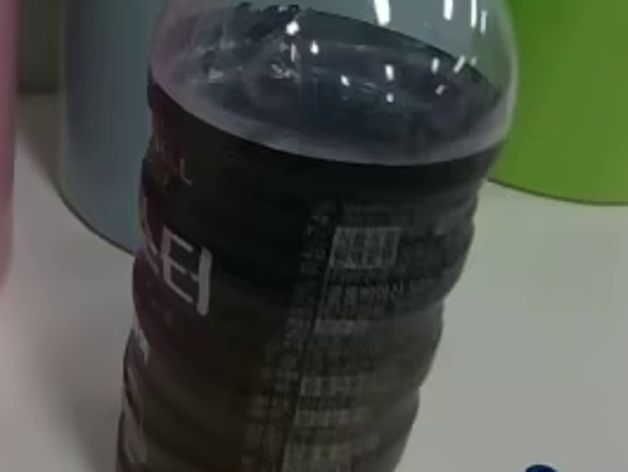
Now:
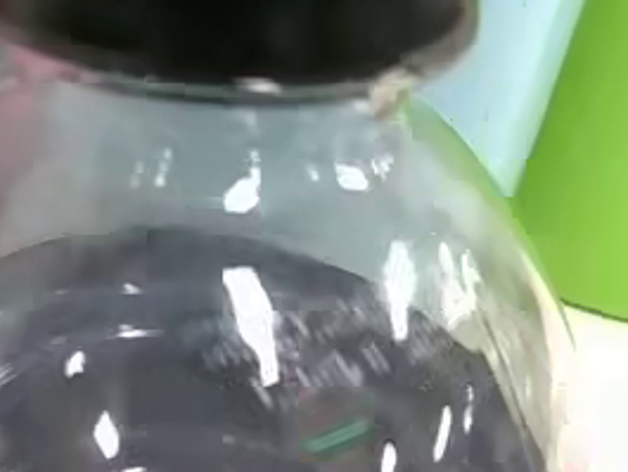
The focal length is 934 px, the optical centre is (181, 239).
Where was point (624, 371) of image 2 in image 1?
[551, 228]
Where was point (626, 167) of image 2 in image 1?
[549, 74]
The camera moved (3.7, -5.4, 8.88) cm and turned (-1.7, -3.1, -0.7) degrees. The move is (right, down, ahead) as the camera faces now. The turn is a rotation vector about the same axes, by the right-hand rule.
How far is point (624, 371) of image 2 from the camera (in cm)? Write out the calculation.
Same point in image 1: (551, 228)
Lens distortion: small
Without the rotation = (551, 228) rotated by (1.7, 3.1, 0.7) degrees = (611, 205)
Shift in y = 205 - 371 = -166 px
Pixels from centre = 205 - 239 = -34 px
Depth = (focal length * move down - pixels from centre * move ahead) / shift = (934 * (-5.4) - (-34) * 8.88) / (-166) = (-5043.6 - (-301.92)) / (-166) = -4741.68 / (-166) = 28.6 cm
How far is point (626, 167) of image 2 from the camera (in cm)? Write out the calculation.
Same point in image 1: (549, 74)
Lens distortion: small
Without the rotation = (549, 74) rotated by (1.7, 3.1, 0.7) degrees = (613, 46)
Shift in y = 46 - 167 = -121 px
Pixels from centre = 46 - 239 = -193 px
Depth = (focal length * move down - pixels from centre * move ahead) / shift = (934 * (-5.4) - (-193) * 8.88) / (-121) = (-5043.6 - (-1713.84)) / (-121) = -3329.76 / (-121) = 27.5 cm
